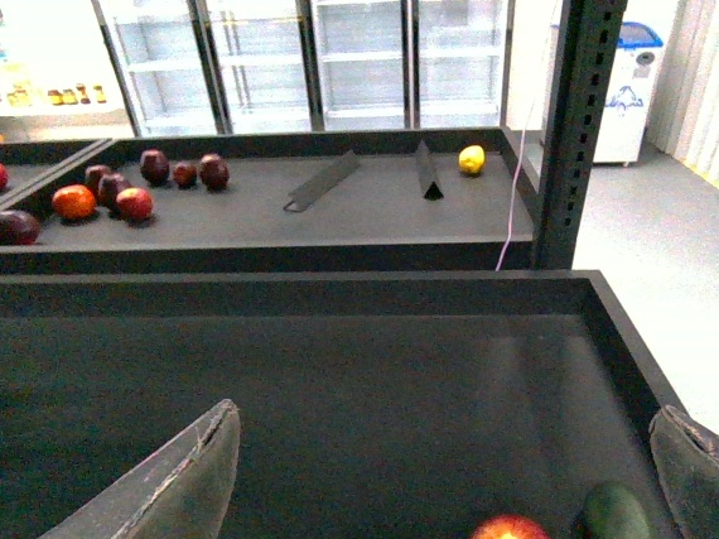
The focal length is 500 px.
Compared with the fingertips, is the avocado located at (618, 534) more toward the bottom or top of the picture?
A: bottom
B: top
A
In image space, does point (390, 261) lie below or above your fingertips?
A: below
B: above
B
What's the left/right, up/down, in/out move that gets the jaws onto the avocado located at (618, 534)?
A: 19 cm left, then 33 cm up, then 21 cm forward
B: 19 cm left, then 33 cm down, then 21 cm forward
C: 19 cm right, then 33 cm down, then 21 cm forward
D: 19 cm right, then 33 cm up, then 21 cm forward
C
